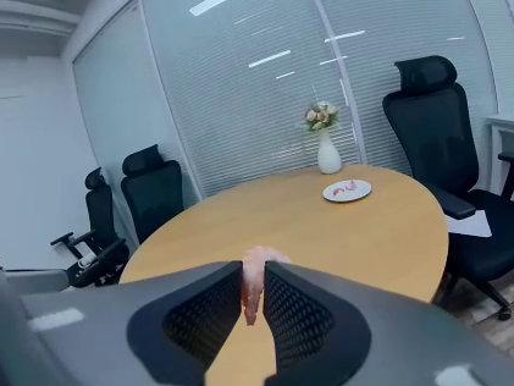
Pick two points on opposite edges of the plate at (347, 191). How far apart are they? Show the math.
True span ≈ 15.5 cm
Opposite edges: (322, 195), (371, 186)
Apparent span = √((371 - 322)² + (195 - 186)²) = 50 px
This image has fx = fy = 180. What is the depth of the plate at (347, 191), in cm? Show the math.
Distance from the camera = focal length × true span / apparent span = 180 × 15.5 / 50 = 55.8 cm
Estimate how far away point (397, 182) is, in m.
0.49
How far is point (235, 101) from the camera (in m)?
1.05
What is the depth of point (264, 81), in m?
0.97
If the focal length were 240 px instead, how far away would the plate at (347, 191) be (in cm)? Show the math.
Distance from the camera = focal length × true span / apparent span = 240 × 15.5 / 50 = 74.4 cm
